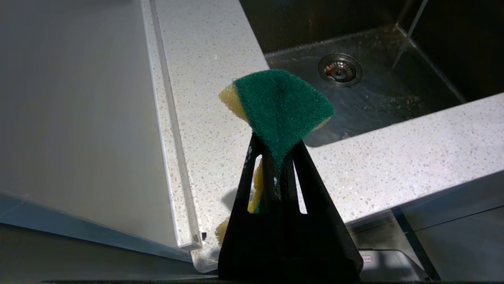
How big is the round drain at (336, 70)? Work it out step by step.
Actual span ≈ 11.7 cm
Edges: (318, 70), (362, 70)
Apparent span = 362 - 318 = 44 px
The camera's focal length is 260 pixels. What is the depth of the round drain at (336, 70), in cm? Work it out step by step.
Depth = focal length · actual span / apparent span = 260 · 11.7 / 44 = 69.1 cm
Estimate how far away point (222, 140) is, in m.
0.343
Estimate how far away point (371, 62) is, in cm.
69.9
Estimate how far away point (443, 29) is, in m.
0.639
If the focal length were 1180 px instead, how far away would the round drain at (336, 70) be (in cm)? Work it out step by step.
Depth = focal length · actual span / apparent span = 1180 · 11.7 / 44 = 313.8 cm
